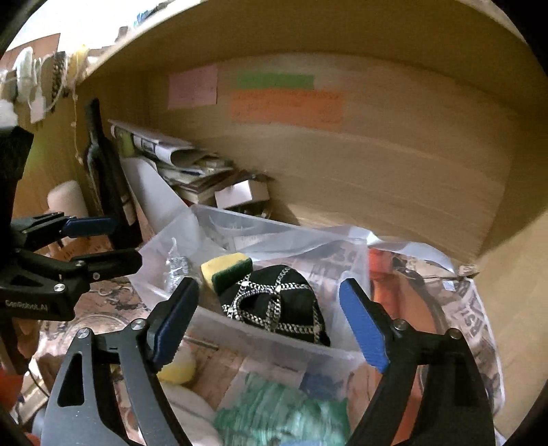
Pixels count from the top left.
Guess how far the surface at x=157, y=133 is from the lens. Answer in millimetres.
335
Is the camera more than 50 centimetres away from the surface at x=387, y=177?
No
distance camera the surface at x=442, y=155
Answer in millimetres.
223
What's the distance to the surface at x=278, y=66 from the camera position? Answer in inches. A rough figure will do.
11
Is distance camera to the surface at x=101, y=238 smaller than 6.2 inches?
No
